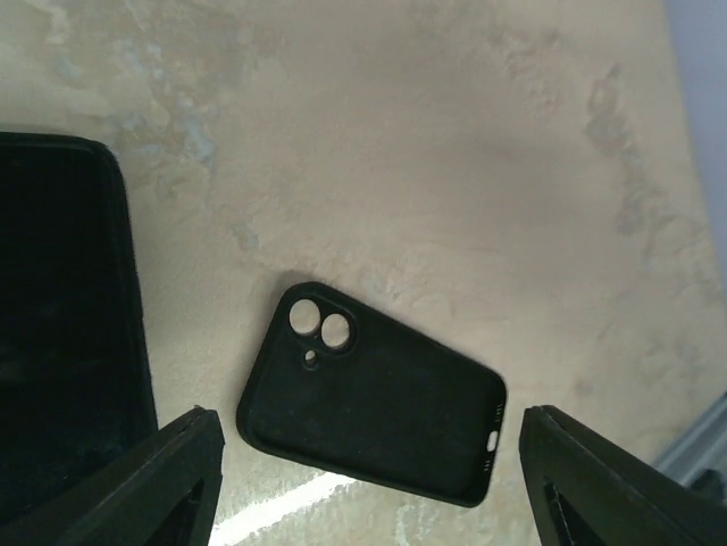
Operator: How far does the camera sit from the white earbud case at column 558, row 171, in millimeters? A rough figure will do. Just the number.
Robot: no white earbud case in view
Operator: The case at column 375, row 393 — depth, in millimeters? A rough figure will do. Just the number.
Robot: 220
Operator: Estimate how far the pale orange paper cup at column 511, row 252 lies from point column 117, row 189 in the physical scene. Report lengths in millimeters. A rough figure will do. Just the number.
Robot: no pale orange paper cup in view
